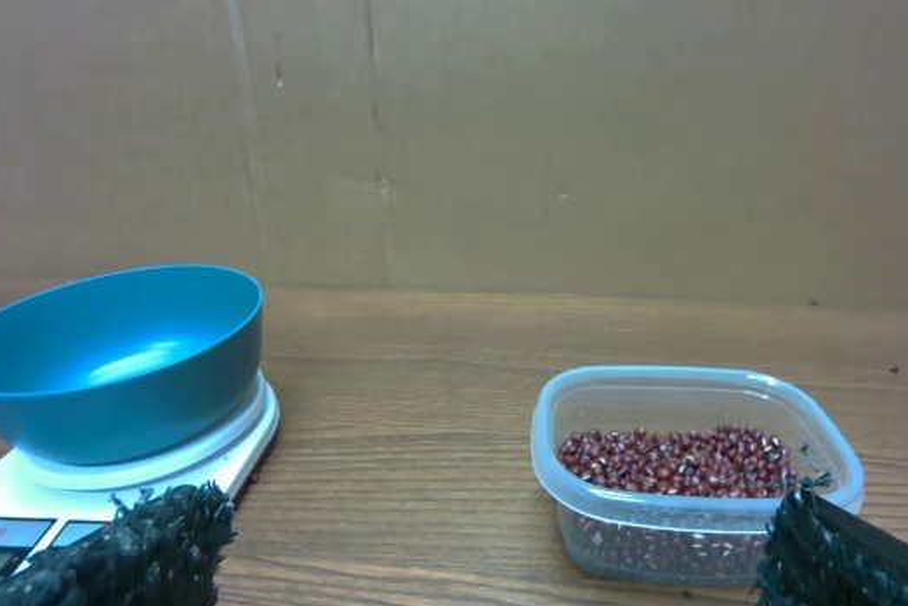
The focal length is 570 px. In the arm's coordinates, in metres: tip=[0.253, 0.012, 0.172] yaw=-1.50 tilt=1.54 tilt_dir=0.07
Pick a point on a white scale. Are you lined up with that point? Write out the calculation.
White scale: pixel (33, 504)
Spot straight below the gripper: below the picture
Gap right in the picture ~ -0.262 m
Gap up in the picture ~ 0.161 m
Picture right, in the arm's axes = (cos(yaw), sin(yaw)) = (cos(-1.50), sin(-1.50)) = (0.071, -0.997)
Picture up, in the arm's axes = (-sin(yaw), cos(yaw)) = (0.997, 0.071)
Move = gap right * picture right + gap up * picture up = -0.262 * (0.071, -0.997) + 0.161 * (0.997, 0.071) = (0.142, 0.273) m
Target = tip + move = (0.253, 0.012) + (0.142, 0.273) = (0.395, 0.285) m
Distance to move = sqrt(0.142**2 + 0.273**2) = 0.308 m
Lined up (within 0.02 m)? 0.308 >= 0.02, so no
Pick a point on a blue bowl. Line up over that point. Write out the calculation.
Blue bowl: pixel (111, 363)
Spot straight below the gripper: below the picture
Gap right in the picture ~ -0.281 m
Gap up in the picture ~ 0.271 m
Picture right, in the arm's axes = (cos(yaw), sin(yaw)) = (cos(-1.50), sin(-1.50)) = (0.071, -0.997)
Picture up, in the arm's axes = (-sin(yaw), cos(yaw)) = (0.997, 0.071)
Move = gap right * picture right + gap up * picture up = -0.281 * (0.071, -0.997) + 0.271 * (0.997, 0.071) = (0.250, 0.299) m
Target = tip + move = (0.253, 0.012) + (0.250, 0.299) = (0.503, 0.311) m
Distance to move = sqrt(0.250**2 + 0.299**2) = 0.390 m
Lined up before the move (within 0.02 m)? 0.390 >= 0.02, so no
